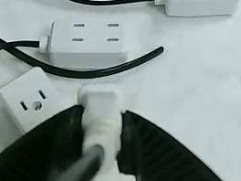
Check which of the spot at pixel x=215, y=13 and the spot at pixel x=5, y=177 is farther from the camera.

the spot at pixel x=215, y=13

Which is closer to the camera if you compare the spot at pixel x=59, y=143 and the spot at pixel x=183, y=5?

the spot at pixel x=59, y=143

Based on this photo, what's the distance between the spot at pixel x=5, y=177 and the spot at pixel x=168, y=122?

15.7 centimetres

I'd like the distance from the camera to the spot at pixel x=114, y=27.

25.9 centimetres

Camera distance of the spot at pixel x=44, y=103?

23.4 centimetres

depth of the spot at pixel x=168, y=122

24.5 centimetres

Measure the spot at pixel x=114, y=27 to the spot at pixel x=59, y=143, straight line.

15.7 centimetres

